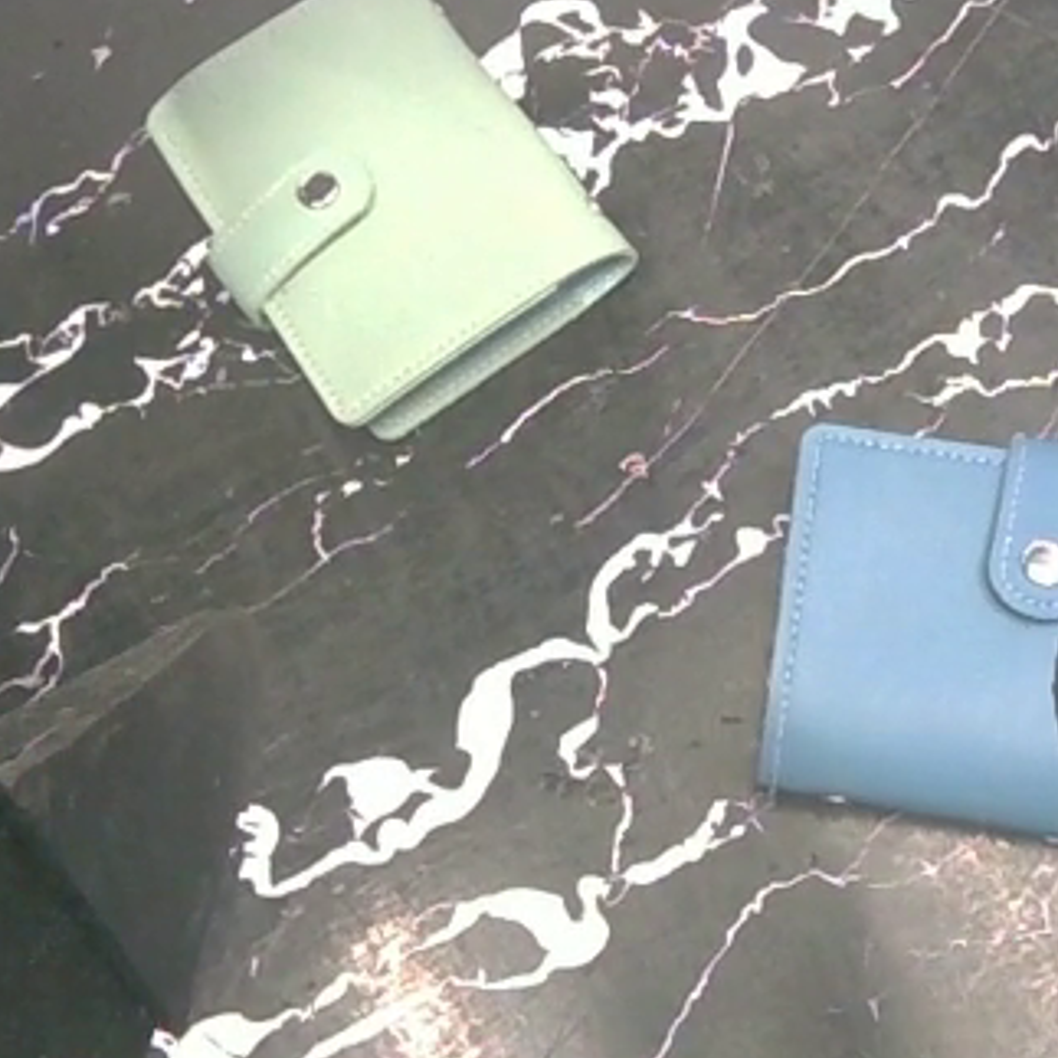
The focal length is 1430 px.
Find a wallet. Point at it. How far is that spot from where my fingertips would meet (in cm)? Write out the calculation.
Where the fingertips would meet: pixel (655, 642), depth ≈ 14.9 cm
Wallet: pixel (414, 247), depth ≈ 32.8 cm
Ahead = object depth − fingertip depth = 32.8 − 14.9 = 17.9 cm
Right of the fingertips ≈ -5.8 cm
Down from the fingertips ≈ -6.8 cm
Distance = √(ahead² + right² + down²) = √(17.9² + (-5.8)² + (-6.8)²) = 20.0 cm
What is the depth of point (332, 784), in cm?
30.8
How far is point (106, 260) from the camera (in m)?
0.356
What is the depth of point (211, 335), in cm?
34.6
